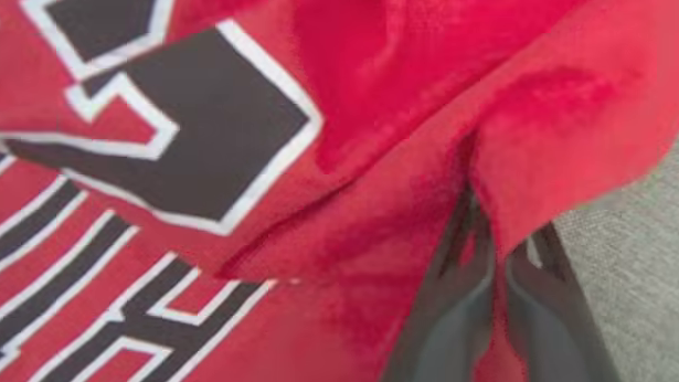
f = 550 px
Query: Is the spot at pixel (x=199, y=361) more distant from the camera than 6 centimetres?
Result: Yes.
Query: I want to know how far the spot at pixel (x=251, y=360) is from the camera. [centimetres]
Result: Its depth is about 13.1 centimetres.
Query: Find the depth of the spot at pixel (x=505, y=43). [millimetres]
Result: Depth: 113 millimetres.
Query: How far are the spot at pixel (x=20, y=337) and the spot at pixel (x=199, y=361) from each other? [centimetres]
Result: Estimated: 3.9 centimetres.
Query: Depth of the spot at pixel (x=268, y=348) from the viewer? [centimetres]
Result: Approximately 13.0 centimetres.
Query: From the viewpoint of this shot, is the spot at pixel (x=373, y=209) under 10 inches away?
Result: Yes.
